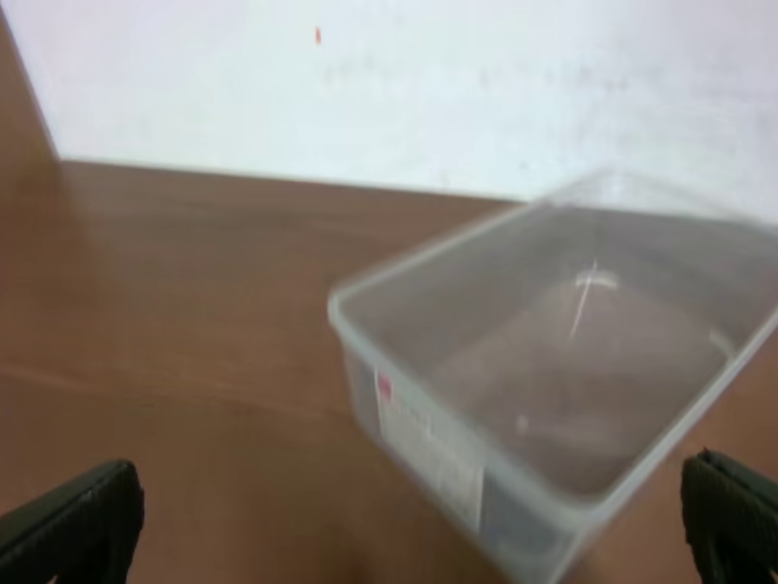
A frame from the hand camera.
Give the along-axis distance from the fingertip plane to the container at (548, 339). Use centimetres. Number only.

30.4

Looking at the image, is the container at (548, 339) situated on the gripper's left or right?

right

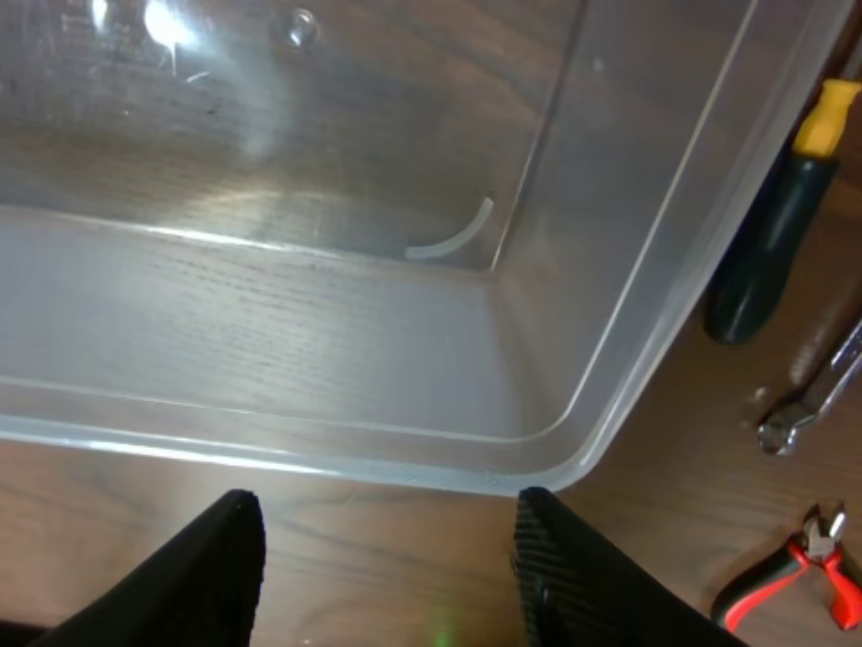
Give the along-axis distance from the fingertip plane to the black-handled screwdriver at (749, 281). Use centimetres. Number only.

13.2

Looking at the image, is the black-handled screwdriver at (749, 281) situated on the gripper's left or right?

right

